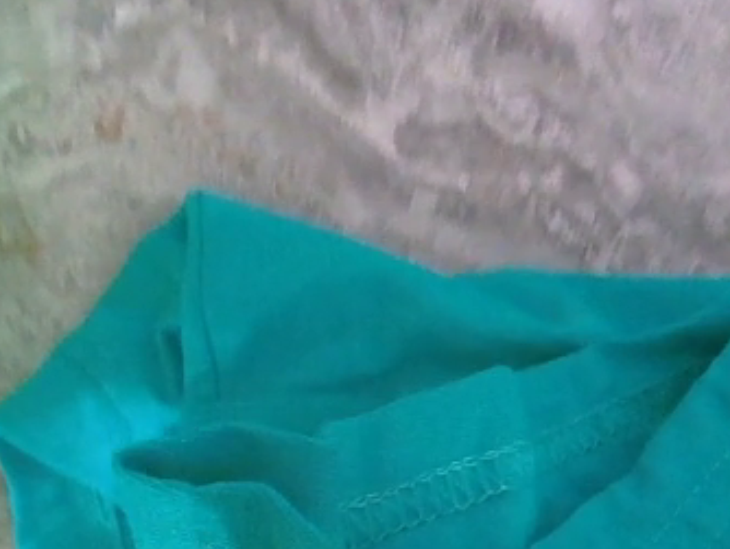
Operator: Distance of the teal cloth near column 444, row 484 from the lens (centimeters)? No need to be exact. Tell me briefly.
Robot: The camera is separated from the teal cloth near column 444, row 484 by 17 cm.
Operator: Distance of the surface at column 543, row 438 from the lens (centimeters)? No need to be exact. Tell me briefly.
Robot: The depth of the surface at column 543, row 438 is 18 cm.
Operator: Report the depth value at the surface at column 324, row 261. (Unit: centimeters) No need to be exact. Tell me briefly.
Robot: The estimated depth of the surface at column 324, row 261 from the camera is 18 cm.
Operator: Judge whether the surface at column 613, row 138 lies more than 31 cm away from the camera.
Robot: No.
